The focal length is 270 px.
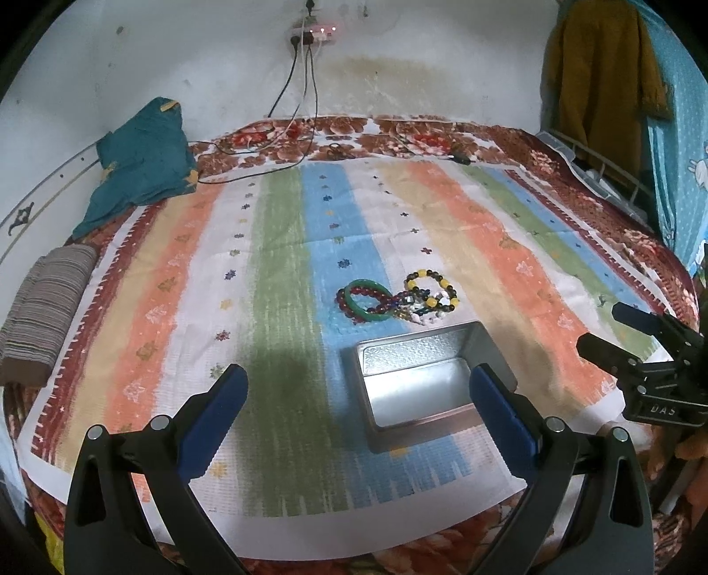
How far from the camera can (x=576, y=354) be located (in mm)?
307

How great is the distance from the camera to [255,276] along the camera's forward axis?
0.403m

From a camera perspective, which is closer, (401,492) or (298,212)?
(401,492)

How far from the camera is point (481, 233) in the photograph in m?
0.508

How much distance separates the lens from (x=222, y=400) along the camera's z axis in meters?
0.087

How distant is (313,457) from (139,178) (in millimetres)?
885

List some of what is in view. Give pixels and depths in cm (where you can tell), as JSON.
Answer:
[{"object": "striped bolster", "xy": [44, 310]}, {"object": "yellow-and-brown bead bracelet", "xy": [436, 290]}, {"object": "metal rail", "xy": [610, 163]}, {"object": "teal cloth", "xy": [142, 159], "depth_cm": 58.7}, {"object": "dark red bead bracelet", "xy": [354, 295]}]

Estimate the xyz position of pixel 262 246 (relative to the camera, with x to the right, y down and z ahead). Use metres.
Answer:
(-0.172, -0.081, 0.459)

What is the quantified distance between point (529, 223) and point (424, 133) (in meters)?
0.566

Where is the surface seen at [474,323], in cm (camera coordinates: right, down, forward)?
(12.4, 3.4, 27.2)

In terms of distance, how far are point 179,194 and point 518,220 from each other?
0.926m

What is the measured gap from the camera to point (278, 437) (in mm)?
236

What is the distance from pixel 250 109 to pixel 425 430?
3.744 feet

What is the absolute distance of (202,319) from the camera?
0.339 metres

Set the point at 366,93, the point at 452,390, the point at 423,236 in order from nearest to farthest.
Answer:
the point at 452,390
the point at 423,236
the point at 366,93

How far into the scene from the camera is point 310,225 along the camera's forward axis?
51.0 centimetres

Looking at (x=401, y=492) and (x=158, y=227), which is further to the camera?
(x=158, y=227)

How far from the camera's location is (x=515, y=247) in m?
0.484
